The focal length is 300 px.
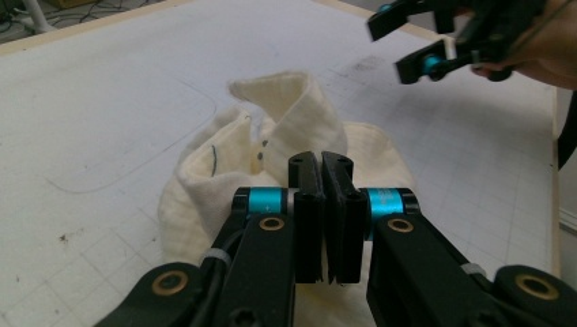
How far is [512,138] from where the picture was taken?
0.968ft

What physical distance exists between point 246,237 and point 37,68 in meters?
0.35

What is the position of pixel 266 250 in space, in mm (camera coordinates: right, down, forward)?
(-5, 18, 63)

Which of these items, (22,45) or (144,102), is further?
(22,45)

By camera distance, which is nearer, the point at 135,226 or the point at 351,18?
the point at 135,226

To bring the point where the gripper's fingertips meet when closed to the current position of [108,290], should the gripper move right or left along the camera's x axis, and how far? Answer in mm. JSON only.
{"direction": "left", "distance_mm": 107}

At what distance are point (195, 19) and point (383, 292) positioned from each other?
0.44 meters

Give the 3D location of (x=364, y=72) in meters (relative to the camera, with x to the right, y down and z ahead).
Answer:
(0.091, -0.109, 0.356)

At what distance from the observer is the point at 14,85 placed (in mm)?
272

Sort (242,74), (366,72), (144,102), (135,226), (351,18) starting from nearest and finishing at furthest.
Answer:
(135,226), (144,102), (242,74), (366,72), (351,18)

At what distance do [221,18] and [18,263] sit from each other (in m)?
0.38

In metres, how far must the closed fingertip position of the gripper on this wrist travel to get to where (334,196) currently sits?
0.03

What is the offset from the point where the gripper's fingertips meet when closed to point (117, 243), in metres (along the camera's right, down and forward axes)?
(-0.113, 0.041, 0.064)

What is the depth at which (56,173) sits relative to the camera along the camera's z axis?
0.684 feet

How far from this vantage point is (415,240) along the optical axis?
2.59 inches

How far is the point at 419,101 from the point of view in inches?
12.81

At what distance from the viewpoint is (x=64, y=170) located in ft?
0.69

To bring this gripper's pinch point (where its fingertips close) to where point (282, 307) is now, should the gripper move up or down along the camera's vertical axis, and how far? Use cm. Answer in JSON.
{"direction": "down", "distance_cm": 1.7}

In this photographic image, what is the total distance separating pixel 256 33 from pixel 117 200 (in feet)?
0.97

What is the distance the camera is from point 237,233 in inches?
2.99

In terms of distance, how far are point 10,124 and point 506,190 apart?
16.13 inches

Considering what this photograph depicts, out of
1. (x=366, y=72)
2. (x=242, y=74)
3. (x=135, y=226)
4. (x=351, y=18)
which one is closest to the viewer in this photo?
(x=135, y=226)

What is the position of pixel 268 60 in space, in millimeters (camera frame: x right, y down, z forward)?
(-24, -123, 353)

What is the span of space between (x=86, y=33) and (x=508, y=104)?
0.51m

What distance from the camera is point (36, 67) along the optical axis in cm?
29.5

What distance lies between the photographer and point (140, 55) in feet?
1.09

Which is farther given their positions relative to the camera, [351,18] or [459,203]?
[351,18]
